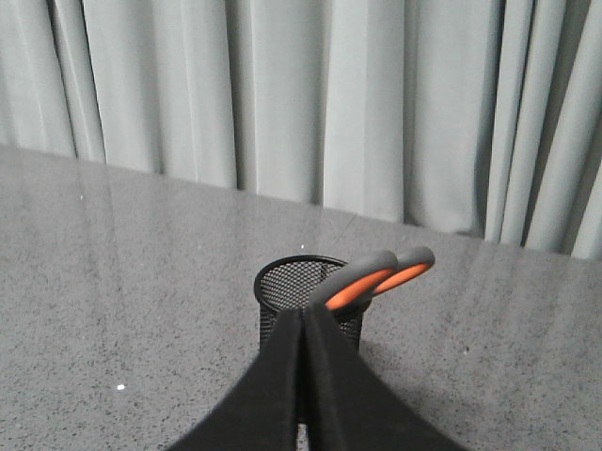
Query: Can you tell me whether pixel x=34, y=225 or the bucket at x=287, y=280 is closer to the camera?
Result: The bucket at x=287, y=280 is the nearer one.
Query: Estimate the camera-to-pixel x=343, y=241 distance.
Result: Its depth is about 635 millimetres.
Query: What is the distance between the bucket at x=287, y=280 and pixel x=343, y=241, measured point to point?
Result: They're about 265 millimetres apart.
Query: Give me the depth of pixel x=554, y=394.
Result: Roughly 391 millimetres.
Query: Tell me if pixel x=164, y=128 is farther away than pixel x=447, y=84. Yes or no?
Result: Yes
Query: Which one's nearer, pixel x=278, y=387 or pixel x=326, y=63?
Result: pixel x=278, y=387
